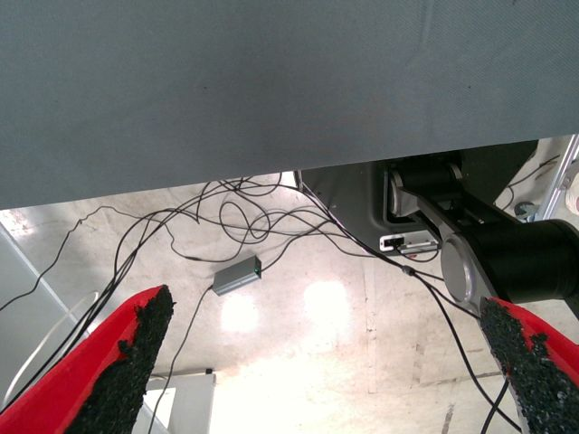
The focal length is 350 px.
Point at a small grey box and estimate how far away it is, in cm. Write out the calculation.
Position in the image: (242, 273)
Endpoints: (212, 286), (260, 265)
Apparent size = sqrt((260 - 212)**2 + (286 - 265)**2) = 52 px
True size ~ 21.4 cm
Distance from the camera = focal length * true size / apparent size = 350 * 21.4 / 52 = 144.0 cm
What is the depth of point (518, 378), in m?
0.08
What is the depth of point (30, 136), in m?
0.21
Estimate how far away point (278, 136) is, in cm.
22.0
